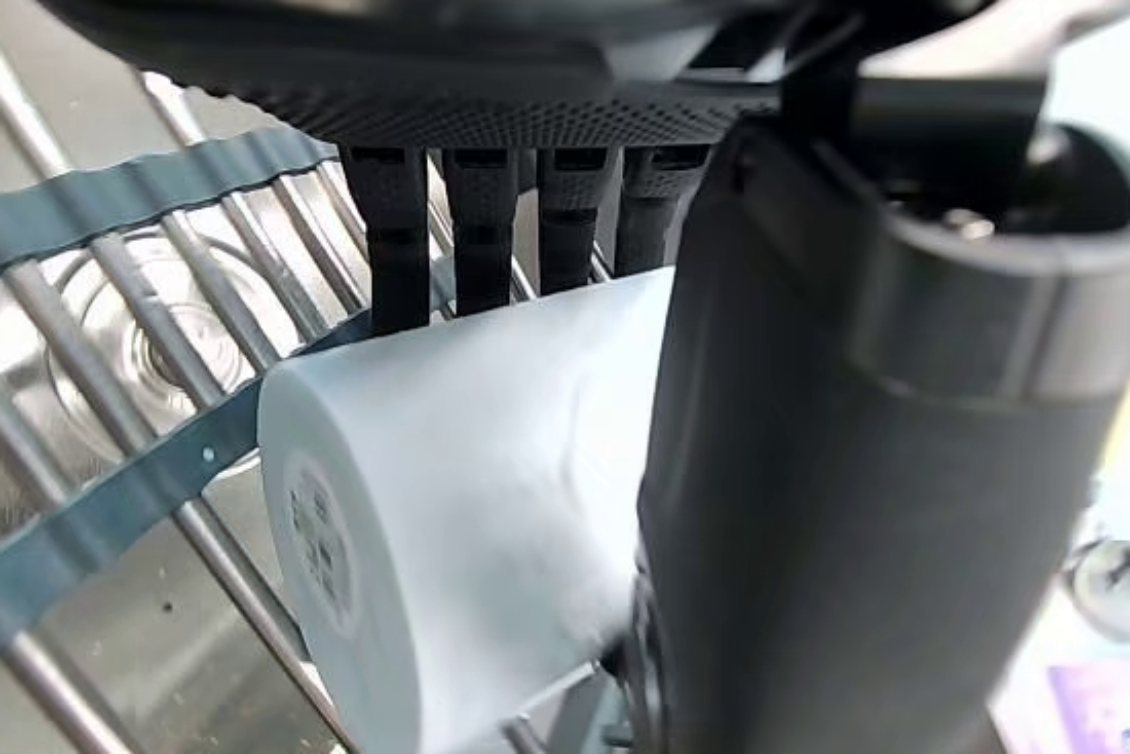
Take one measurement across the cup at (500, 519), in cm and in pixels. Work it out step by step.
Actual size ≈ 5.0 cm
Endpoints: (451, 322), (542, 689)
Apparent size = √((542 - 451)² + (689 - 322)²) = 378 px
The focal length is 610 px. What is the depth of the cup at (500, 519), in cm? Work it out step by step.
Depth = focal length × actual size / apparent size = 610 × 5.0 / 378 = 8.1 cm
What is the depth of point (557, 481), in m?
0.078
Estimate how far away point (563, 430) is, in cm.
8.2
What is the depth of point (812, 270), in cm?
4.4
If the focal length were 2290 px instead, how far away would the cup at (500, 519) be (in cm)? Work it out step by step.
Depth = focal length × actual size / apparent size = 2290 × 5.0 / 378 = 30.3 cm
